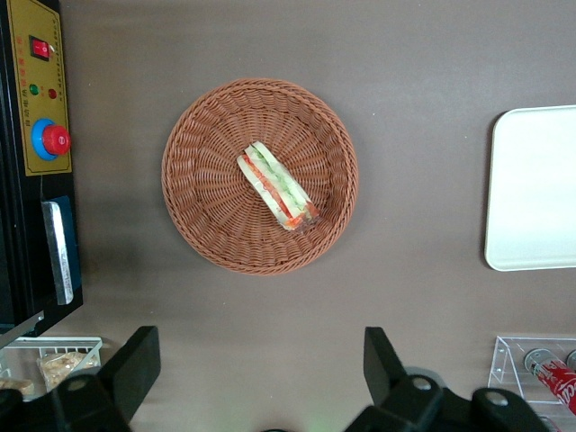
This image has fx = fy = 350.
sensor-to-sandwich at pixel (x=277, y=186) distance - 18.8 inches
farther one between the spot at (x=410, y=283) and the spot at (x=62, y=394) - the spot at (x=410, y=283)
the cream tray at pixel (x=531, y=189) z distance from camera - 22.2 inches
depth reading for the round reddish-brown basket at pixel (x=202, y=217) - 22.5 inches
estimated depth of the spot at (x=240, y=14) - 20.4 inches
